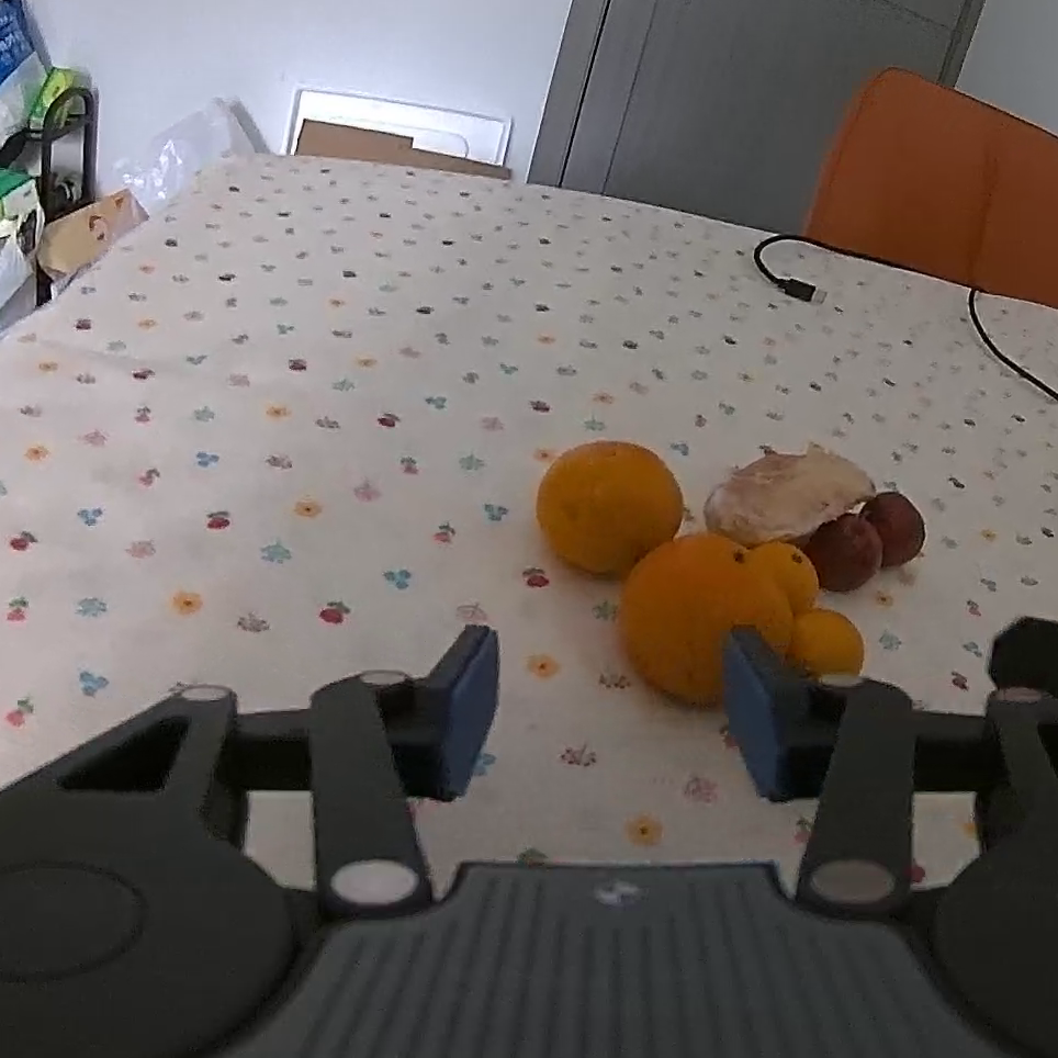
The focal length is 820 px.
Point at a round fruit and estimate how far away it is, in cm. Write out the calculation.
Pixel: (608, 496)
Endpoints: (550, 545), (663, 462)
Apparent size = sqrt((663 - 550)^2 + (545 - 462)^2) = 140 px
Real size ≈ 3.8 cm
Distance = focal length * real size / apparent size = 820 * 3.8 / 140 = 22.3 cm
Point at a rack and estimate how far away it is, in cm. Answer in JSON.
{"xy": [71, 115], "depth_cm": 131.8}
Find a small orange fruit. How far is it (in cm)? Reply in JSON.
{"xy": [828, 645], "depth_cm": 19.6}
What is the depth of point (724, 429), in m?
0.315
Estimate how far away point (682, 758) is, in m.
0.181
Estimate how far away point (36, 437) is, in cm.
20.2
